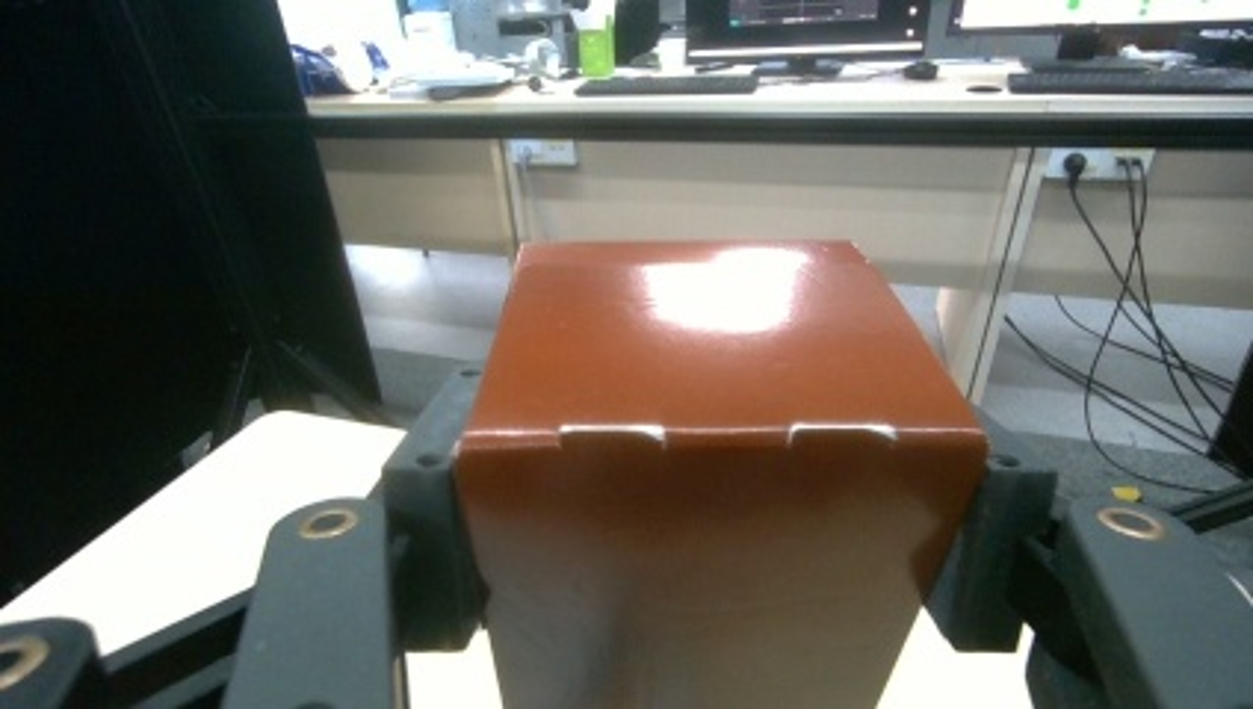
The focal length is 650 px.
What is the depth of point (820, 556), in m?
0.08
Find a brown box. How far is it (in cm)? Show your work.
Pixel: (719, 465)
Endpoints: (459, 475), (979, 475)
Span in pixels = 979 − 459 = 520 px
Actual span ≈ 5.7 cm
Distance from the camera = focal length × actual span / span in pixels = 650 × 5.7 / 520 = 7.1 cm
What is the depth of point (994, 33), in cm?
148.9
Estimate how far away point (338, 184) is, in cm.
182.1
